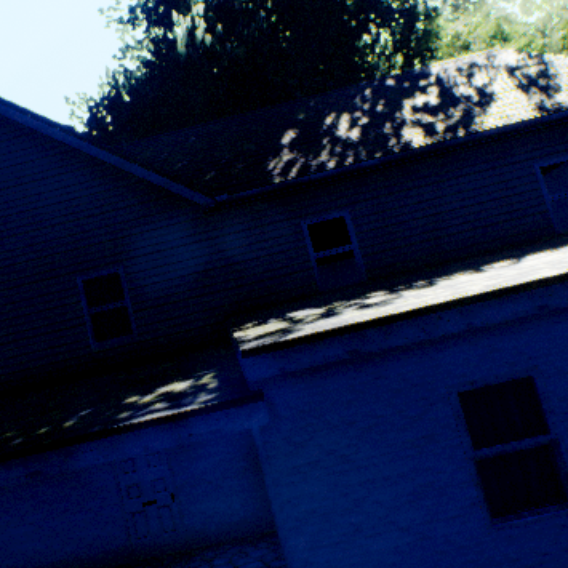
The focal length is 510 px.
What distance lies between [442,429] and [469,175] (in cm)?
750

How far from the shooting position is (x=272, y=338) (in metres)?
5.96

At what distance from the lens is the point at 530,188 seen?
1201 cm

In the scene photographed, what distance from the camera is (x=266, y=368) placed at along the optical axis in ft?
18.7

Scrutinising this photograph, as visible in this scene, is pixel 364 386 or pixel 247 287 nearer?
pixel 364 386

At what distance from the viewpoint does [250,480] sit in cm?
1025

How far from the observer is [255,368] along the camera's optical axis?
570cm

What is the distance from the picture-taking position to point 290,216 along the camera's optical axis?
11.4m

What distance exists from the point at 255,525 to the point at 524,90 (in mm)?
11912

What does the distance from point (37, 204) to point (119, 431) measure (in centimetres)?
740

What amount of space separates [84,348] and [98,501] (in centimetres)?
322

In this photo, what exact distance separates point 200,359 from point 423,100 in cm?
990

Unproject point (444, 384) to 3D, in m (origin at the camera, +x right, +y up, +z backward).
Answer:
(1.70, -1.13, -5.96)

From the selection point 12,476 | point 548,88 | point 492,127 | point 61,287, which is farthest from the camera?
point 548,88

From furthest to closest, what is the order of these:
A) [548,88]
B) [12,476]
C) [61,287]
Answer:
[548,88]
[61,287]
[12,476]

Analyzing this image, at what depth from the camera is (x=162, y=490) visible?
1004cm

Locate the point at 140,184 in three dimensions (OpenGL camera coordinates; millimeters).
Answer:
(-3220, 2178, -11129)

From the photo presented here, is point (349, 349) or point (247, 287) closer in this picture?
point (349, 349)

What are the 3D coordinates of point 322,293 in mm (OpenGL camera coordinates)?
(697, -227, -10557)

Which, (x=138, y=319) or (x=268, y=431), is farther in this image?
(x=138, y=319)

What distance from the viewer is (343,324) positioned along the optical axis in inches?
232

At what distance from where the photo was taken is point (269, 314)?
8.80m

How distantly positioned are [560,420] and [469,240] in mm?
6165
